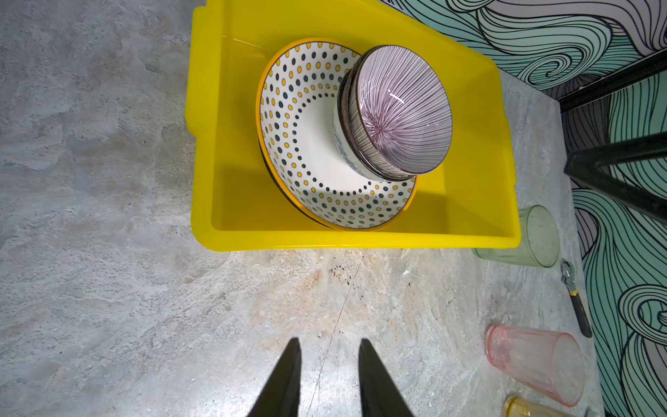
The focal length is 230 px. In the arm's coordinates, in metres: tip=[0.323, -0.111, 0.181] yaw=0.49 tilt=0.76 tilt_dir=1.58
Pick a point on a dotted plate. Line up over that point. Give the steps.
Dotted plate: pixel (344, 200)
Spot straight below the gripper: (260, 296)
Offset right in the image ≈ 0.082 m
Offset up in the image ≈ 0.097 m
Image right, in the arm's axes = (cos(yaw), sin(yaw)) = (cos(0.49), sin(0.49)) = (0.882, 0.471)
Image up, in the arm's axes = (-sin(yaw), cos(yaw)) = (-0.471, 0.882)
Move = offset right × image right + offset up × image up = 0.082 × (0.882, 0.471) + 0.097 × (-0.471, 0.882) = (0.027, 0.124) m
Target = tip + move = (0.323, -0.111) + (0.027, 0.124) = (0.350, 0.013) m
Distance to move = √(0.027² + 0.124²) = 0.127 m
Already lined up (within 0.02 m)? 0.127 ≥ 0.02, so no
